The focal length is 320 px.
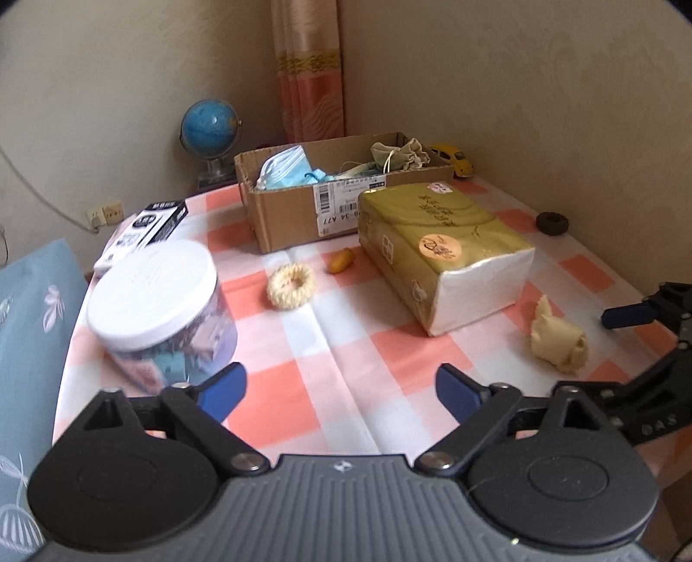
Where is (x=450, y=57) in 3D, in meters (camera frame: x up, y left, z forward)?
(0.393, -0.181, 0.416)

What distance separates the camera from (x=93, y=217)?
1.014 metres

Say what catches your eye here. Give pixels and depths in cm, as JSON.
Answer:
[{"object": "cream scrunchie", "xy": [291, 286], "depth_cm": 27.2}, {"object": "cardboard box", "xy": [294, 216], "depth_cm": 29.9}, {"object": "white lid", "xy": [155, 298], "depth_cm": 17.2}, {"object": "drawstring pouch", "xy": [400, 153], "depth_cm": 34.3}]

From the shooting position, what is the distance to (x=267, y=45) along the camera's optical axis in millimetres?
931

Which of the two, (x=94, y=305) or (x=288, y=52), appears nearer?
(x=94, y=305)

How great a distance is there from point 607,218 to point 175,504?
0.435 metres

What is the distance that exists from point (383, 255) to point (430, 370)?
4.16 inches

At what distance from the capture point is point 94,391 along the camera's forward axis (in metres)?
0.195

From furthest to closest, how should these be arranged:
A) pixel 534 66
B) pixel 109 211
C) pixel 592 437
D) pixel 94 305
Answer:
pixel 109 211, pixel 534 66, pixel 94 305, pixel 592 437

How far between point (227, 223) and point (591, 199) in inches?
17.90

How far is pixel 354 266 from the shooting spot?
296 mm

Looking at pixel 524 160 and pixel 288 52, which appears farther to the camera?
pixel 288 52

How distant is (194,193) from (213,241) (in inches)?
39.30

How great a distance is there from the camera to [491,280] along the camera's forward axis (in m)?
0.211

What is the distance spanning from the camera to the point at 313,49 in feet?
2.218

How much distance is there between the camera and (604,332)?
0.695 ft

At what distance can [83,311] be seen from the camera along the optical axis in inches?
10.42

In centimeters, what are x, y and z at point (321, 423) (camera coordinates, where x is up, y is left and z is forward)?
(-8.0, 1.2, 18.1)
